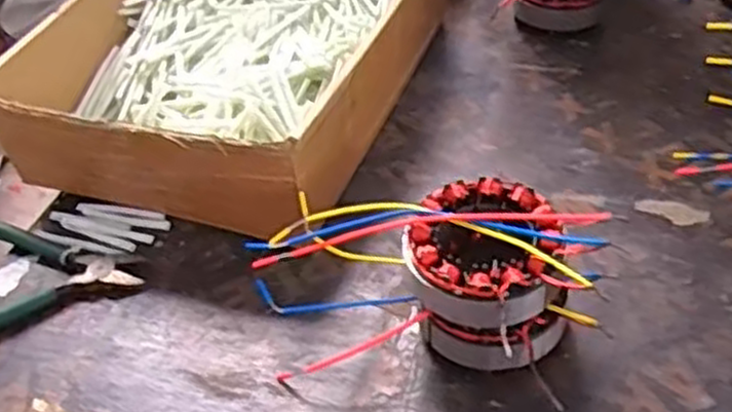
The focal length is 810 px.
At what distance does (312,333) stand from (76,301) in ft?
0.498

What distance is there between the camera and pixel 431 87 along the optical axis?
663 millimetres

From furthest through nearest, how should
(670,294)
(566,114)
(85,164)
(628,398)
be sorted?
(566,114)
(85,164)
(670,294)
(628,398)

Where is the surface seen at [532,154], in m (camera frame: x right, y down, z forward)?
(0.123, -0.038, 0.591)

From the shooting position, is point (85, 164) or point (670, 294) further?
point (85, 164)

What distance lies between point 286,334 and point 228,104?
6.99 inches

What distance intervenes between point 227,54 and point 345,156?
130 millimetres

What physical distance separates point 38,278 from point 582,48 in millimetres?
463

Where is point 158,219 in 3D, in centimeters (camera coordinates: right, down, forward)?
(-14.3, 0.9, 56.4)

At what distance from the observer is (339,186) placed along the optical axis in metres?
0.560

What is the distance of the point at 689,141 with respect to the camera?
58.9 cm

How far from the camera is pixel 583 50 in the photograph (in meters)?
0.681

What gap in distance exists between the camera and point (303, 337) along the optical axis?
1.590ft

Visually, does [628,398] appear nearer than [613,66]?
Yes

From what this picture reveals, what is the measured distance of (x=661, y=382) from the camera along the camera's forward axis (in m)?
0.444

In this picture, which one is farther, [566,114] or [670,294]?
[566,114]

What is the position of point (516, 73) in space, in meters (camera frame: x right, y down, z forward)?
(0.126, -0.111, 0.664)

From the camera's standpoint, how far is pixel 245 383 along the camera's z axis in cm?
46.4

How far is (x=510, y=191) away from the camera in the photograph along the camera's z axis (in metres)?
0.457

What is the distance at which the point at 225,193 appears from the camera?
0.518m

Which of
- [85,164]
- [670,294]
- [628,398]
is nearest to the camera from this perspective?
[628,398]

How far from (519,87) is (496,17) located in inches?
3.93

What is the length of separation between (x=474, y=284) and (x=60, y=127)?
293mm
